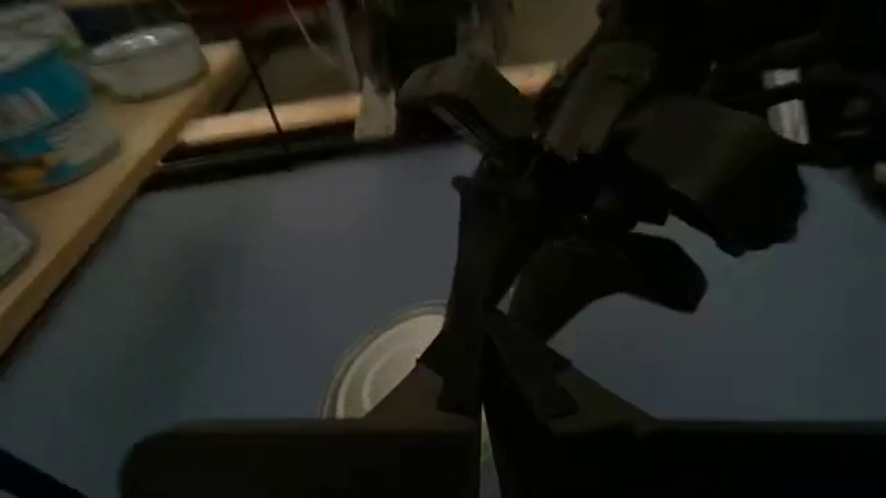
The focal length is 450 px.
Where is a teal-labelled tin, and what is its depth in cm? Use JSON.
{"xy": [44, 85], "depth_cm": 24.3}
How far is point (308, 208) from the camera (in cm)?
47.0
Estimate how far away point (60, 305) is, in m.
0.413
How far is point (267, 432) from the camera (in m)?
0.035
